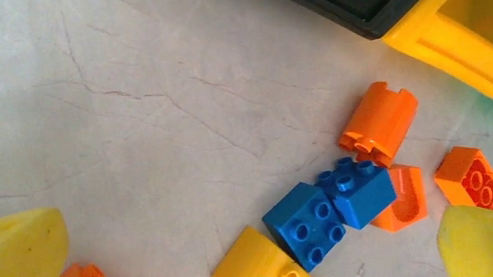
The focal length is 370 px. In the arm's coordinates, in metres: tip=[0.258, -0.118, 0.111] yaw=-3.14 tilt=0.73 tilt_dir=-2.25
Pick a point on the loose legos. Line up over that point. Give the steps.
Loose legos: pixel (326, 205)
Spot straight below the gripper: (151, 177)
Error right in the picture ≈ 0.085 m
Error up in the picture ≈ -0.018 m
Picture right, in the arm's axes = (cos(yaw), sin(yaw)) = (cos(-3.14), sin(-3.14)) = (-1.000, -0.002)
Picture up, in the arm's axes = (-sin(yaw), cos(yaw)) = (0.002, -1.000)
Move = error right × picture right + error up × picture up = 0.085 × (-1.000, -0.002) + (-0.018) × (0.002, -1.000) = (-0.085, 0.018) m
Goal = tip + move = (0.258, -0.118) + (-0.085, 0.018) = (0.173, -0.100) m
Distance to move = √((-0.085)² + 0.018²) = 0.087 m
Lined up before the move (within 0.02 m)? 0.087 ≥ 0.02, so no
